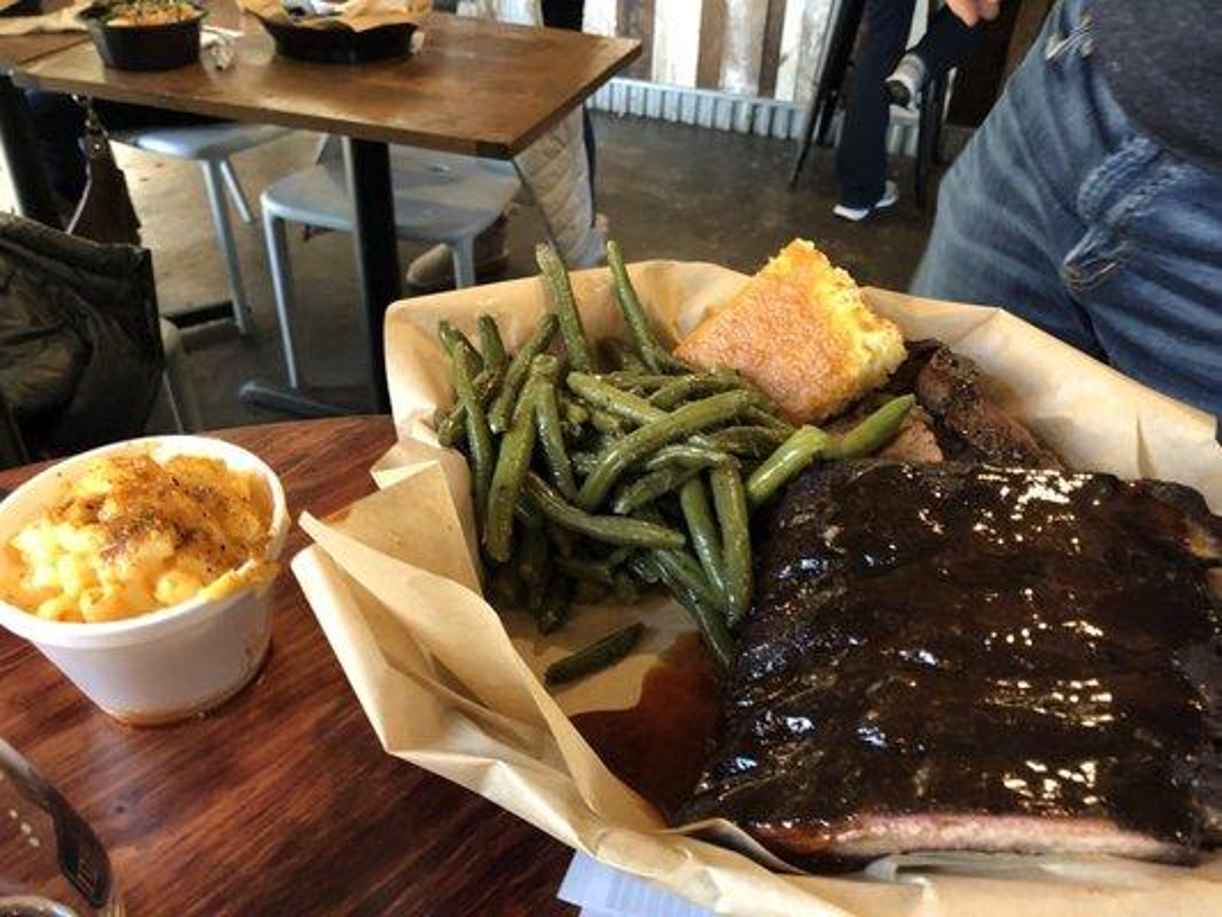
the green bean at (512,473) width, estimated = 1.0 centimetres
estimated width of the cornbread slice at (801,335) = 7.1 centimetres
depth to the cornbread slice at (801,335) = 49.0 centimetres
